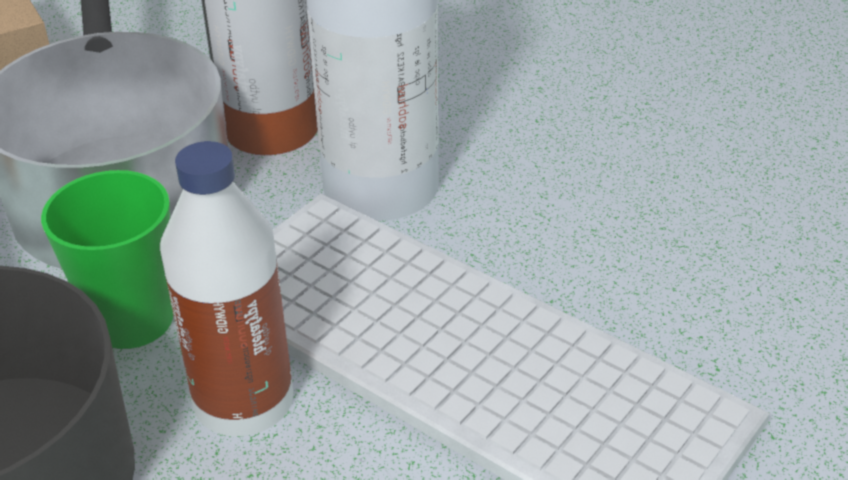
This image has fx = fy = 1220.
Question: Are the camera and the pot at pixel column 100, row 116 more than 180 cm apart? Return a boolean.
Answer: False

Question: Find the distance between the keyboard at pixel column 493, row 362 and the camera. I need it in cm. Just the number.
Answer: 75.9

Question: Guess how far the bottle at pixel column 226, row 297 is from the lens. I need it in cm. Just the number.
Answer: 66.5

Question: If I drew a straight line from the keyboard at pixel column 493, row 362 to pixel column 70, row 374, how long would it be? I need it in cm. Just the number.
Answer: 26.5

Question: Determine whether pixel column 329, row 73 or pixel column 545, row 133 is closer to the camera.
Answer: pixel column 329, row 73

